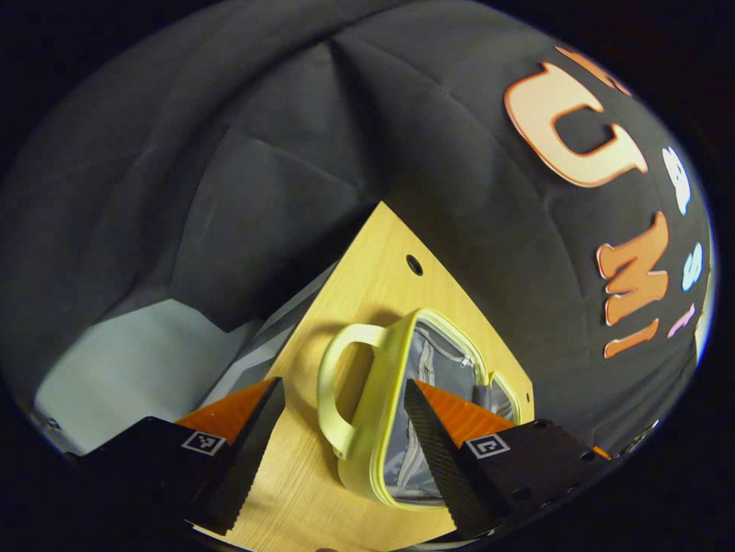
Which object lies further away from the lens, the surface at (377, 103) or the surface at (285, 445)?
the surface at (377, 103)
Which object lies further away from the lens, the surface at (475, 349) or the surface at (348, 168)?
the surface at (348, 168)
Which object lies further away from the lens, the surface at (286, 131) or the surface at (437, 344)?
the surface at (286, 131)
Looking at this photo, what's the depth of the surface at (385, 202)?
63.3 centimetres
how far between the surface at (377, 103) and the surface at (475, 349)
60.2 centimetres
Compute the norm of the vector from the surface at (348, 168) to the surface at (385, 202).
14.3 centimetres
